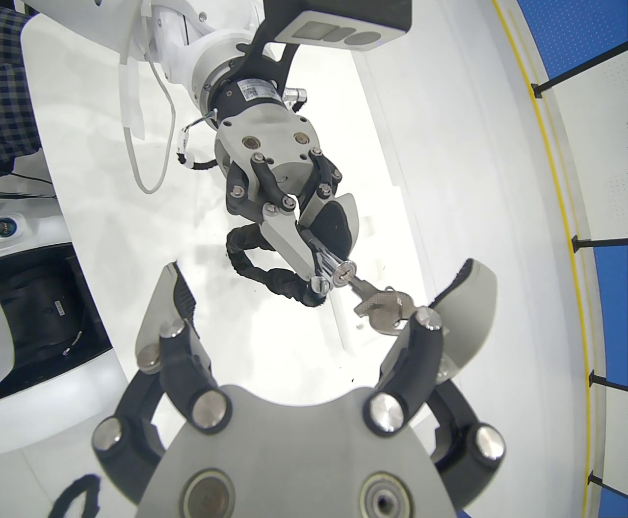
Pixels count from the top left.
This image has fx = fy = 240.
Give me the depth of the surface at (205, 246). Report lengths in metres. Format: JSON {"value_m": 0.401}
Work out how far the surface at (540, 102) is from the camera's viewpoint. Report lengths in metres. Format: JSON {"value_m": 2.090}
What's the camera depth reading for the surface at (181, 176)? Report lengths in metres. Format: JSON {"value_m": 0.390}
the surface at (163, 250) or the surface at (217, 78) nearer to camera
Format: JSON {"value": "surface at (217, 78)"}
